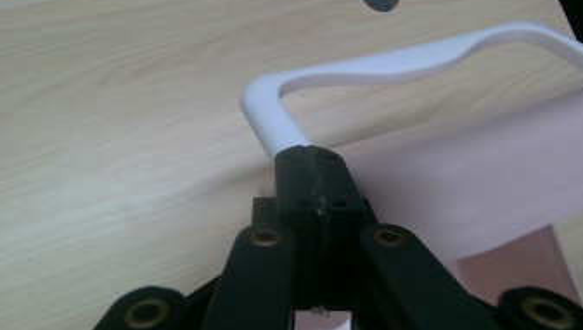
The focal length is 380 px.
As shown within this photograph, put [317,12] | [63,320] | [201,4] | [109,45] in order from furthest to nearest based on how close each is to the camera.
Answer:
[317,12] > [201,4] > [109,45] > [63,320]

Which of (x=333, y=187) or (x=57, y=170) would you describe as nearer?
(x=333, y=187)

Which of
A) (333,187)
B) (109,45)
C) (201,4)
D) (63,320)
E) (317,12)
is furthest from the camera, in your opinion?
(317,12)

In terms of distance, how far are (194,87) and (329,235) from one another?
0.32 m

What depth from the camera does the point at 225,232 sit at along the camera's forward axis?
353 millimetres

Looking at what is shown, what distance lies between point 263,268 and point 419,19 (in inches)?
17.70

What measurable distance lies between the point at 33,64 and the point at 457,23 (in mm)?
461

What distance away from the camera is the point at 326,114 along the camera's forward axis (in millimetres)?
397

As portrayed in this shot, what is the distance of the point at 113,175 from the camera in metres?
0.33

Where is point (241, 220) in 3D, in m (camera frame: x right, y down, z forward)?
(-0.048, 0.052, 0.357)

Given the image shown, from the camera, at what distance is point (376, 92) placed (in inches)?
16.35

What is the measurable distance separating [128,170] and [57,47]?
0.13 meters

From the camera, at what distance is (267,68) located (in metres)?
0.39

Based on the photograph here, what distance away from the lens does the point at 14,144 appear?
0.32 meters

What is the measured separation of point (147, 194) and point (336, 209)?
0.973 ft

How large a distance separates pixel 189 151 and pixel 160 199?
0.173 ft

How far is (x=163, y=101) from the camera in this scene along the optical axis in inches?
13.94

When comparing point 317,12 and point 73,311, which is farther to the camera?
point 317,12

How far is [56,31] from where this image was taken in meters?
0.34

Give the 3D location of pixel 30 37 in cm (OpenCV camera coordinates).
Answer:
(-24.2, -11.9, 32.9)

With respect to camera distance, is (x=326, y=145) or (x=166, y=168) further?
(x=326, y=145)

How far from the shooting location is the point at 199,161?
356mm

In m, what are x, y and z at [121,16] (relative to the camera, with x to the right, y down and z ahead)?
(-0.167, -0.146, 0.354)
